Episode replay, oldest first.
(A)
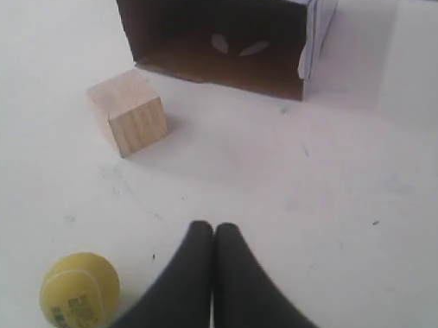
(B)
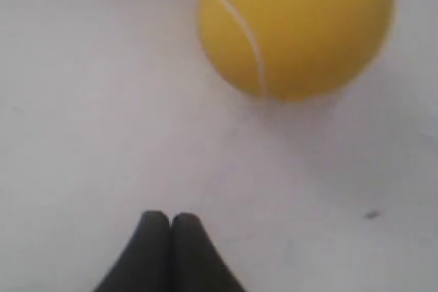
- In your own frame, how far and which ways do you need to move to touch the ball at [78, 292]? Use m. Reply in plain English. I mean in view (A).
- Head 0.095 metres to the left, 0.138 metres down and 0.151 metres forward.
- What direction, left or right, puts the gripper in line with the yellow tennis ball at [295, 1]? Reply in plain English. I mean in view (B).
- Right, as far as I can tell.
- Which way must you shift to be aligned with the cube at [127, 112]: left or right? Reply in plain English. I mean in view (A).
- Left.
